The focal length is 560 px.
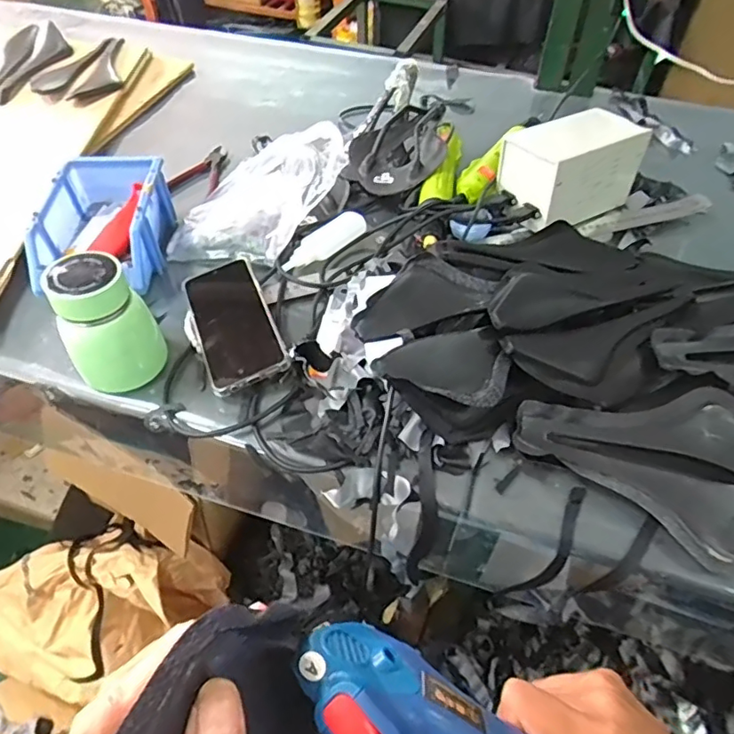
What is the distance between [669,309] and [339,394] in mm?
360

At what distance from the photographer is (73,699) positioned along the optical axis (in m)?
1.025

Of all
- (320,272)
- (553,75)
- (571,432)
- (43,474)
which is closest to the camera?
(571,432)

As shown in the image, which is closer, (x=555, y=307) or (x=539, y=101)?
(x=555, y=307)

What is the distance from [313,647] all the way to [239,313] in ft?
1.381

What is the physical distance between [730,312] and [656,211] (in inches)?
7.51

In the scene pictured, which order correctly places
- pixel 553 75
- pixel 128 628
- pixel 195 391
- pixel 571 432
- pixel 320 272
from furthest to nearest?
1. pixel 128 628
2. pixel 553 75
3. pixel 320 272
4. pixel 195 391
5. pixel 571 432

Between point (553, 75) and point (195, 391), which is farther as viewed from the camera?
point (553, 75)

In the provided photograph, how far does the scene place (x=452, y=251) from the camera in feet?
1.929

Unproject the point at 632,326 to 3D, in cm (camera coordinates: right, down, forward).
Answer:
(27.1, -4.1, 57.1)

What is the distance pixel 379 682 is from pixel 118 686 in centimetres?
8.8

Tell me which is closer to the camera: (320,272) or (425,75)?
(320,272)

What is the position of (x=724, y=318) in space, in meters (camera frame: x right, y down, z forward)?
(0.386, -0.052, 0.603)

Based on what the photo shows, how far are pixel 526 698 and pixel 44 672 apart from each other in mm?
1112

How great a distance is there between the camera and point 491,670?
3.201 ft

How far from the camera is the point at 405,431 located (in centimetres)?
51.9

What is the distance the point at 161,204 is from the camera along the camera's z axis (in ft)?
2.183

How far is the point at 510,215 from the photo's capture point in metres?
0.690

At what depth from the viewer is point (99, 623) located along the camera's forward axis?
0.990 m

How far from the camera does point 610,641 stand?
40.36 inches

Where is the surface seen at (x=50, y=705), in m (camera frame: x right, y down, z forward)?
(-0.610, 0.651, 1.078)

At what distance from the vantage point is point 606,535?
465 millimetres
